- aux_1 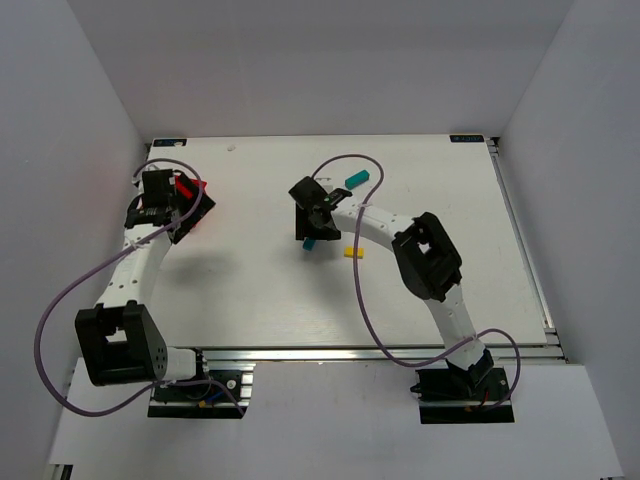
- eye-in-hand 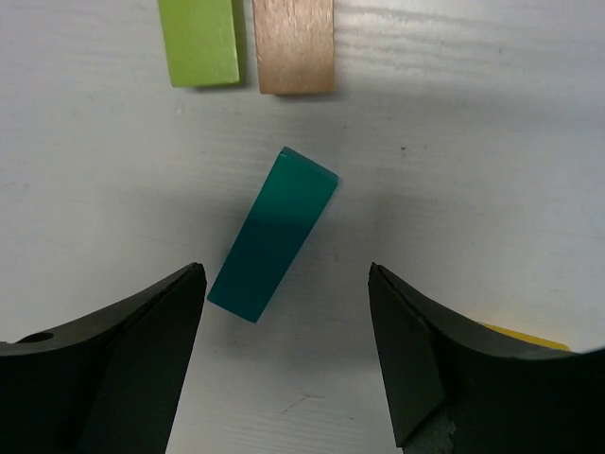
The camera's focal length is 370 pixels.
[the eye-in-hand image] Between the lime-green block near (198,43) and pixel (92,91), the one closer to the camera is the lime-green block near (198,43).
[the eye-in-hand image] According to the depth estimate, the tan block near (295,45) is 110 mm from the camera.
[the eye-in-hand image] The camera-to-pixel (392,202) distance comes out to 150 mm.
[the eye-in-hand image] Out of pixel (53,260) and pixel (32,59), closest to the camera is pixel (32,59).
